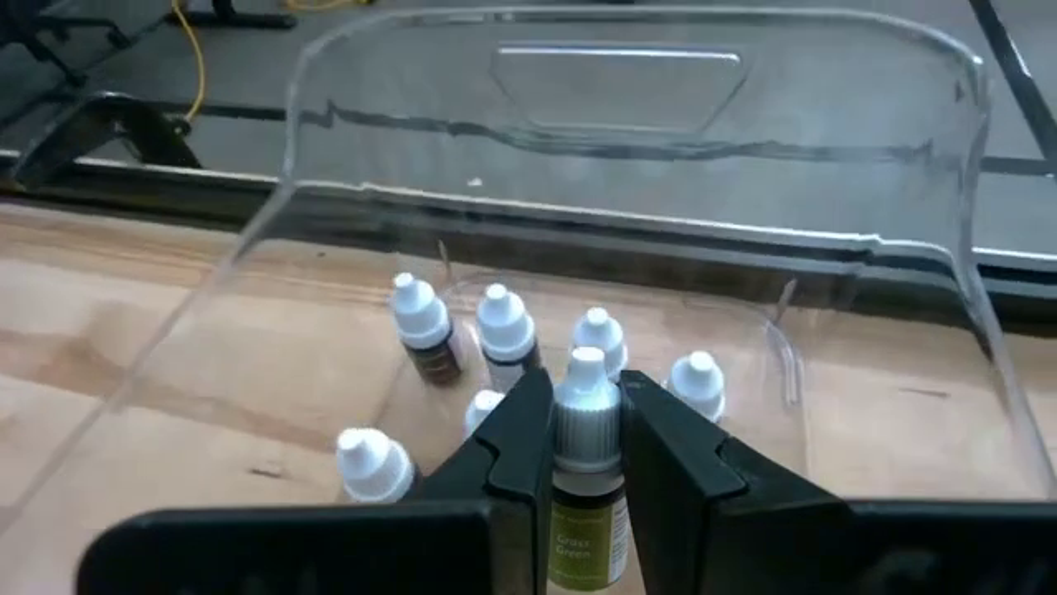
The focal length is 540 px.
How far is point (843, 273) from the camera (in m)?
0.20
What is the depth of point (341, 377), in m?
0.21
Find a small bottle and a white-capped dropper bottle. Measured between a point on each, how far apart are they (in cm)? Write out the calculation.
Small bottle: at (504, 323), depth ≈ 16.4 cm
White-capped dropper bottle: at (380, 471), depth ≈ 13.6 cm
Difference in the image plane ≈ 4.7 cm
Depth difference = 16.4 - 13.6 = 2.8 cm
Distance = √(difference in the image plane² + depth difference²) = √(4.7² + 2.8²) = 5.5 cm
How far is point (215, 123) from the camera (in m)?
2.01
